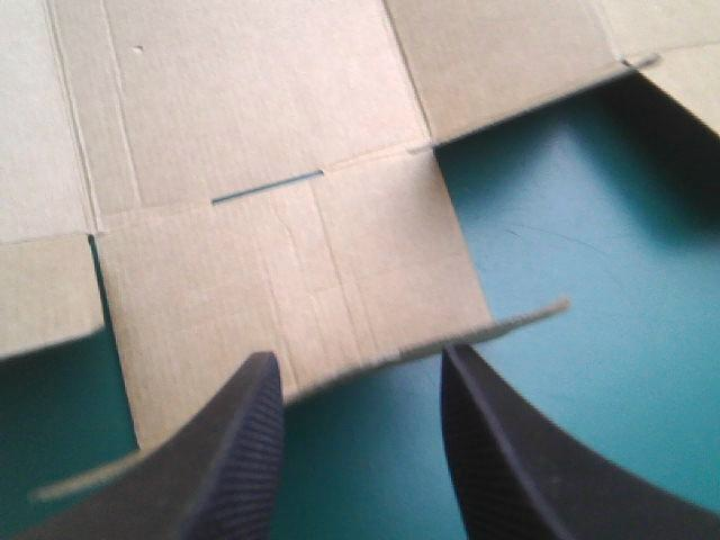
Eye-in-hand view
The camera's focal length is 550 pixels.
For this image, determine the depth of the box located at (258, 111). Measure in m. 0.296 meters
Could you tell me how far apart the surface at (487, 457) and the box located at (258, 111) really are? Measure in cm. 24.6 centimeters
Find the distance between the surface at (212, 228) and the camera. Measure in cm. 28.2 centimeters
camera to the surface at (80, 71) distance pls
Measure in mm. 297 millimeters
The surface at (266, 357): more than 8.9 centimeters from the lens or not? yes
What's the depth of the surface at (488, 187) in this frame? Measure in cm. 29.3 centimeters
